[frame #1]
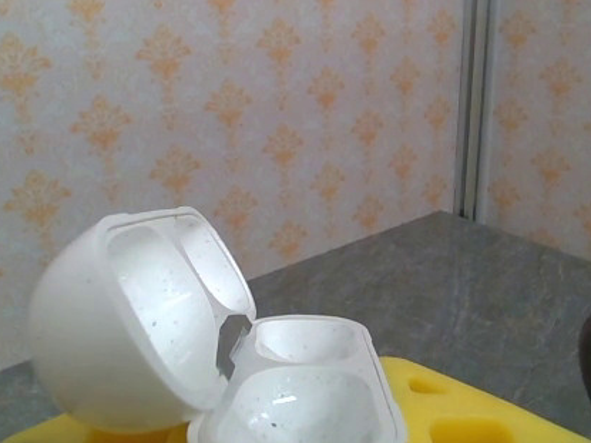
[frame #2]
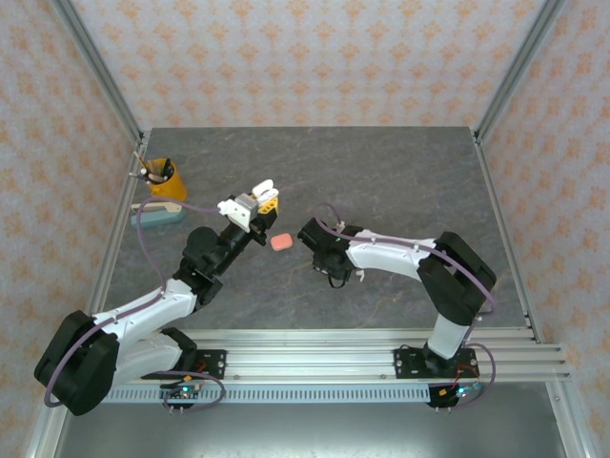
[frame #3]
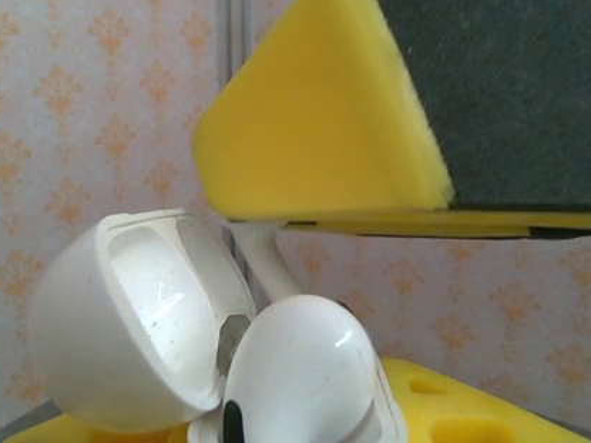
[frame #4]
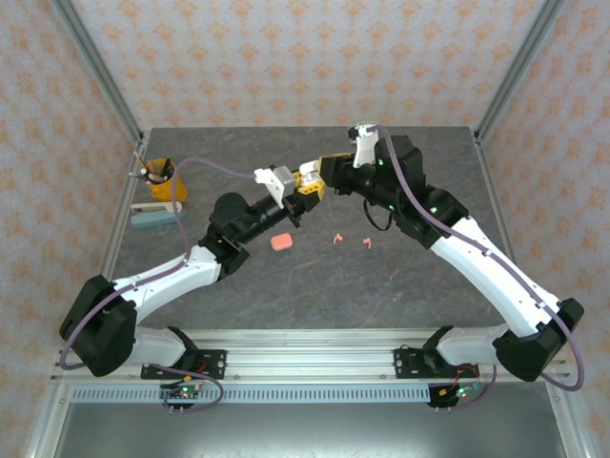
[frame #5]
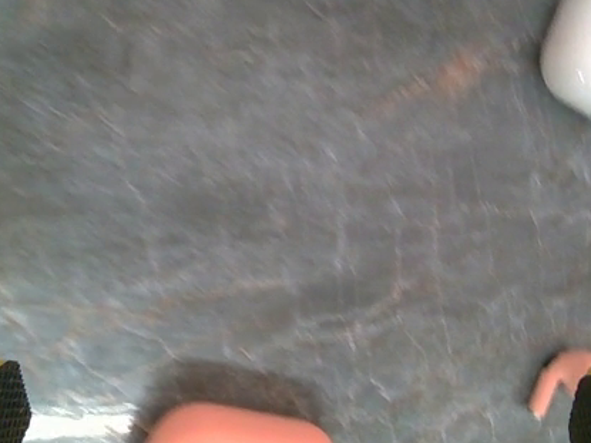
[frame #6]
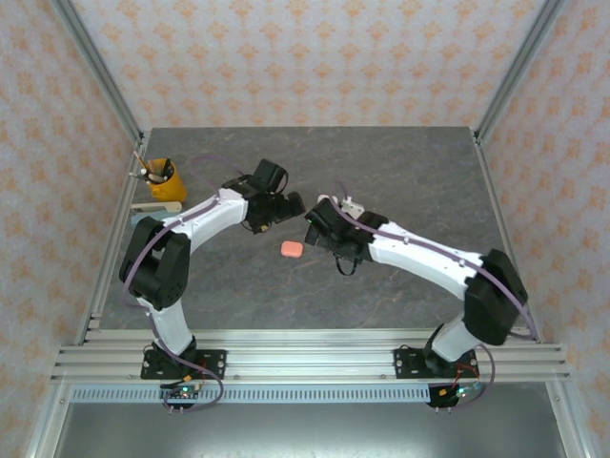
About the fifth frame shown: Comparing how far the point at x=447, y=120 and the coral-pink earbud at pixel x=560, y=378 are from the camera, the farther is the coral-pink earbud at pixel x=560, y=378.
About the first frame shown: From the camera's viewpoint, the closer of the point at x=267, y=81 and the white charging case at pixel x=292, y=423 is the white charging case at pixel x=292, y=423.
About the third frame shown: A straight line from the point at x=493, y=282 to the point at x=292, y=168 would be 66cm long.
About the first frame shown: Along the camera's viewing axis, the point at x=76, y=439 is 7cm out.
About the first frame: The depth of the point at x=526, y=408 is 48cm.
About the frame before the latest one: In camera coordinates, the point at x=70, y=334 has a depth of 15cm.
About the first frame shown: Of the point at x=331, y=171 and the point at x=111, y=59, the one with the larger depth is the point at x=331, y=171.
